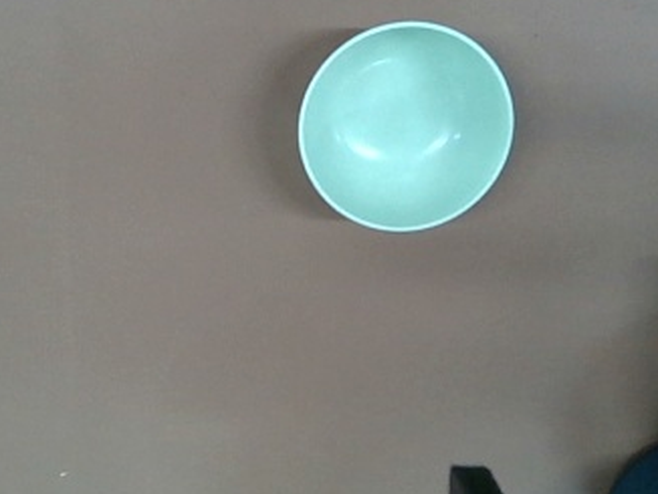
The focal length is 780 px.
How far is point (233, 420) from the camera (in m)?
0.621
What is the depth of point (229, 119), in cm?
54.3
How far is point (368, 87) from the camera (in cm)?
53.2
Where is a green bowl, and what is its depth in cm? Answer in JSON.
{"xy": [404, 113], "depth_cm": 53.8}
